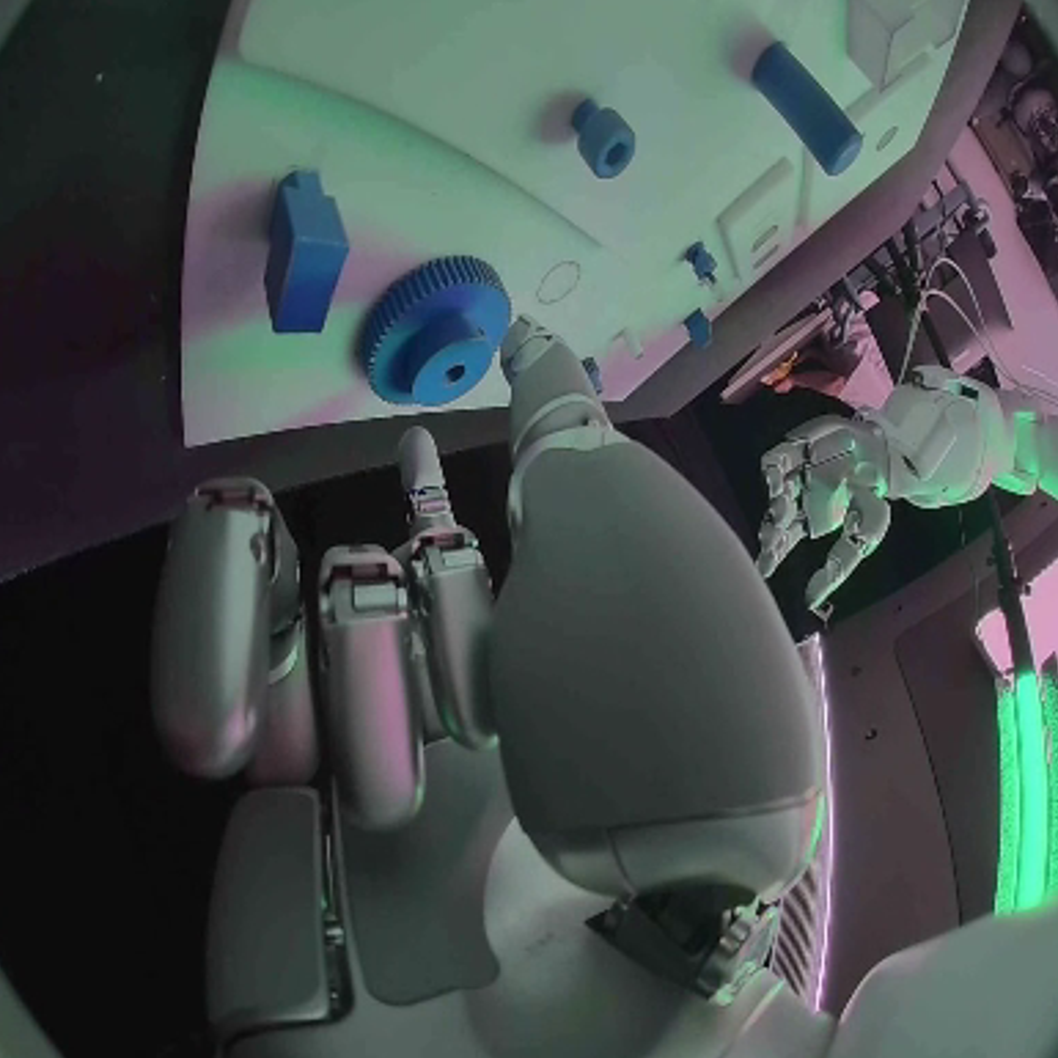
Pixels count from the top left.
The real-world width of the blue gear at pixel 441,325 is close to 57 millimetres.
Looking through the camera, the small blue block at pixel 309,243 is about 60 millimetres away.
